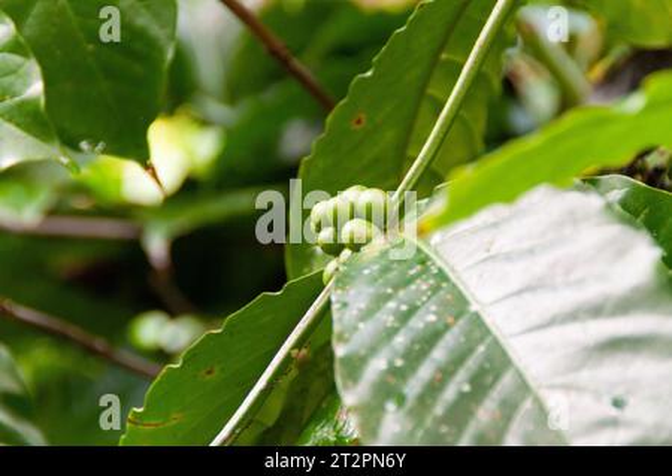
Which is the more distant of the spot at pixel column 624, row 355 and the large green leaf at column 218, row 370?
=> The large green leaf at column 218, row 370 is deeper.
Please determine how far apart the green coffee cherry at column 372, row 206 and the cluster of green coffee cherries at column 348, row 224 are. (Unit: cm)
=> roughly 0.8 cm
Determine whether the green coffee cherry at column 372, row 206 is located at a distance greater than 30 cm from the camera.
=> Yes.
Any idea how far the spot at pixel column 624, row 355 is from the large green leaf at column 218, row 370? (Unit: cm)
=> Roughly 12.5 cm.
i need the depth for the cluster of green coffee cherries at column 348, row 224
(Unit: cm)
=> Maybe 45.8 cm.
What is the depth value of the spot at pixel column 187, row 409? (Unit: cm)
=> 48.3 cm from the camera.
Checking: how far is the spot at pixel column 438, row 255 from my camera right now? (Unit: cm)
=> 44.7 cm, roughly.
